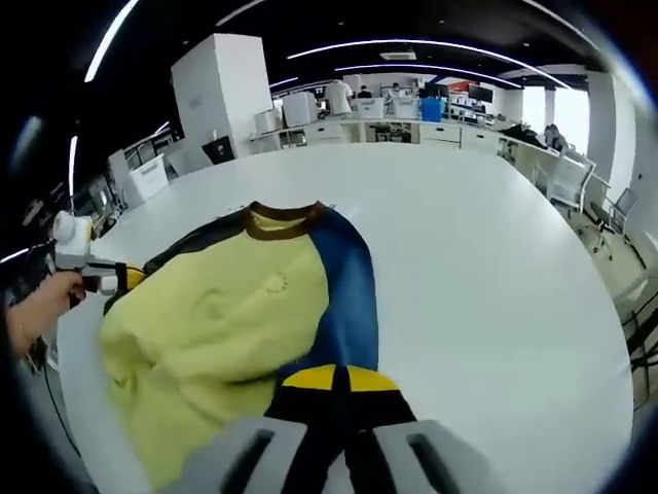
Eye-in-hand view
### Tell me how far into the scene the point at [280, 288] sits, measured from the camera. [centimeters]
about 22.0 centimeters

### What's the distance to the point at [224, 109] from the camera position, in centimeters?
about 183.2 centimeters

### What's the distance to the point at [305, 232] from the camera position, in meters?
about 0.286 meters

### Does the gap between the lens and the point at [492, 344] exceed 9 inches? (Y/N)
N

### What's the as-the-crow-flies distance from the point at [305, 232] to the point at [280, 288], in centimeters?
about 9.7 centimeters

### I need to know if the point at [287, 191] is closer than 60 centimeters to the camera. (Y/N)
Y

